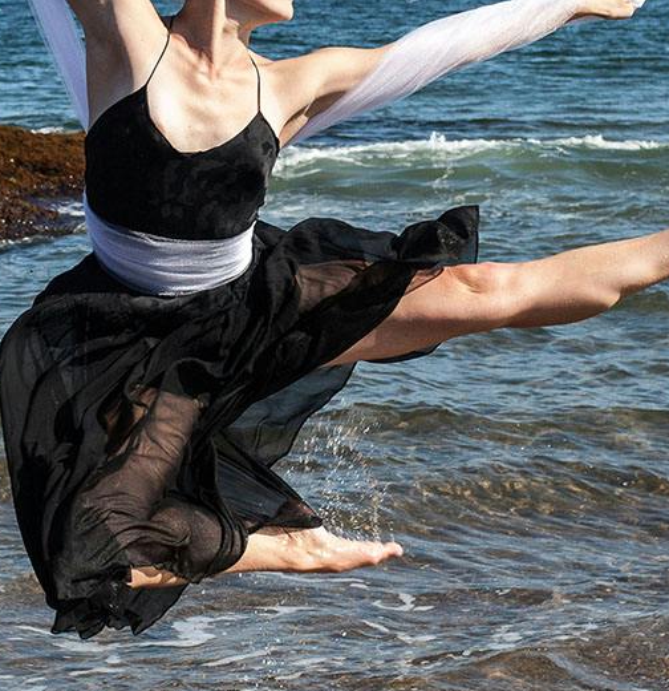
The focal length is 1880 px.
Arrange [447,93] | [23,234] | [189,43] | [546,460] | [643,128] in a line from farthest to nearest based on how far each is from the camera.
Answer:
[447,93] → [643,128] → [23,234] → [546,460] → [189,43]

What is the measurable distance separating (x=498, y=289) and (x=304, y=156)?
18920mm

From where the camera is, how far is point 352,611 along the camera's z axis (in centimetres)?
716

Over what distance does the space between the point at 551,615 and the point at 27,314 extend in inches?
119

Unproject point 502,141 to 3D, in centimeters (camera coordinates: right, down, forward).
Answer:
(220, -267, 2451)

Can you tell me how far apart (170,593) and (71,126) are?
25.0m

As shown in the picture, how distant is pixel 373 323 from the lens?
191 inches

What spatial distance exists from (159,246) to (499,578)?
3.28 metres

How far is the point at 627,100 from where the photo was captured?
103 ft

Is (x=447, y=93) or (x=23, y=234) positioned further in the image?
(x=447, y=93)

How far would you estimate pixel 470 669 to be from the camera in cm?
647

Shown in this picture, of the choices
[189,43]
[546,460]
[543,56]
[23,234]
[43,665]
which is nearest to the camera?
[189,43]

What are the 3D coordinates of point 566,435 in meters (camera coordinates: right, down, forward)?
(1.19, 0.46, 9.62)

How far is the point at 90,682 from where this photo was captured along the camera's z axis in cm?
649

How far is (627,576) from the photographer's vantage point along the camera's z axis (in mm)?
7516

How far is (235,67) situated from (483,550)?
12.3ft

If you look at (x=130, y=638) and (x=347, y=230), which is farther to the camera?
(x=130, y=638)

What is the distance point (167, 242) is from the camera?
466 cm

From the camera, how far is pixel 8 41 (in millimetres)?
54855

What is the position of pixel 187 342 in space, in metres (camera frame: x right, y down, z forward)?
(-0.36, -0.01, 4.78)

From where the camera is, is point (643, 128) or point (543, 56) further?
point (543, 56)

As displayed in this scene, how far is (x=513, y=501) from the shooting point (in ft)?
28.2

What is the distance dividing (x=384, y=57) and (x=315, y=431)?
5.25 metres
